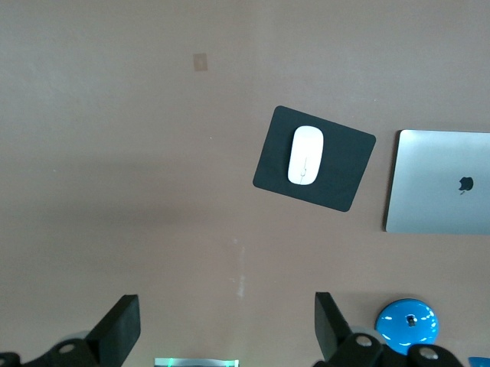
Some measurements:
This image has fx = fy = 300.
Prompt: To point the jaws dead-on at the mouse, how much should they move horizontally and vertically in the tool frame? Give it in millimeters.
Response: right 121 millimeters / up 97 millimeters

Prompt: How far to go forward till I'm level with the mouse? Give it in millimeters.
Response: 400 millimeters

